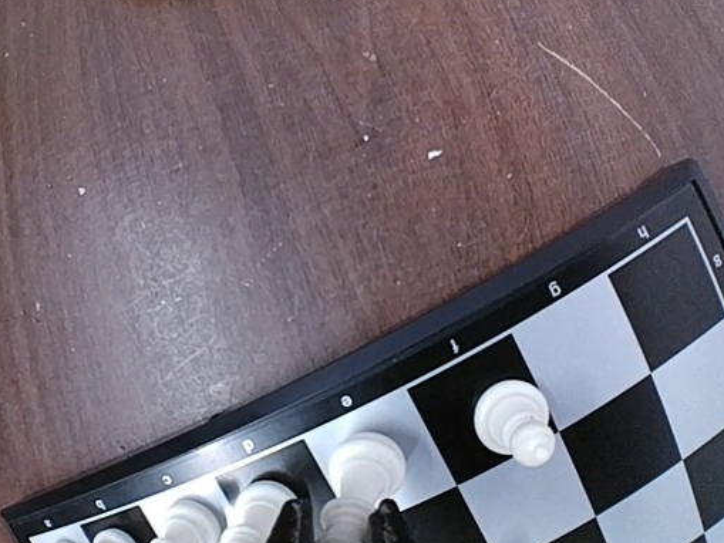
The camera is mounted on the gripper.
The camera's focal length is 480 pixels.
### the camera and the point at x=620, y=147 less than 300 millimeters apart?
yes

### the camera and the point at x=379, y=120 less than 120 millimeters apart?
no

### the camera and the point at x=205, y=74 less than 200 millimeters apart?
yes

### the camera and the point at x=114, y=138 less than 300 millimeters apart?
yes

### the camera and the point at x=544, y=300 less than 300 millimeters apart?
yes

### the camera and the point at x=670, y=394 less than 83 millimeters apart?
no

